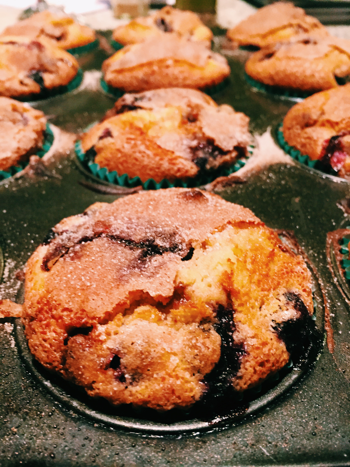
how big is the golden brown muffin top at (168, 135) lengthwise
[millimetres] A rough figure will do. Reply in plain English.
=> Roughly 68 mm.
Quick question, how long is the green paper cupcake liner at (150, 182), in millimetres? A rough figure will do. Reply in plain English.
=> Estimated 64 mm.
